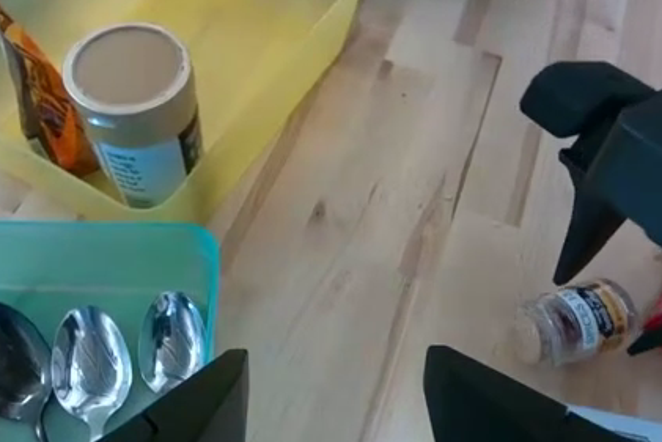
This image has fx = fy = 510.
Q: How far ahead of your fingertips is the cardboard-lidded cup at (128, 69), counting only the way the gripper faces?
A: 15.5 centimetres forward.
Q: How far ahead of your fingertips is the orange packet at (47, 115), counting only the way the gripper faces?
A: 19.6 centimetres forward.
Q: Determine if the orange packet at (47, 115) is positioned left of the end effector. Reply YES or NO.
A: YES
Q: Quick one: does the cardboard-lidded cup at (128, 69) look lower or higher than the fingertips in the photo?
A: In the photo, the cardboard-lidded cup at (128, 69) appears higher than the fingertips.
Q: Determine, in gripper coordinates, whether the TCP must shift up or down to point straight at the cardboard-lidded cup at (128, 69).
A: It's up.
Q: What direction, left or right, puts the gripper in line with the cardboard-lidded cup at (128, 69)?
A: Looks like left.
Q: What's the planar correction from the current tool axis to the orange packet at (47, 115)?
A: Move 14.5 centimetres left and 4.5 centimetres up.
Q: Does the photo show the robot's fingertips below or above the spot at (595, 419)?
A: The robot's fingertips appear above the spot at (595, 419) in the photo.
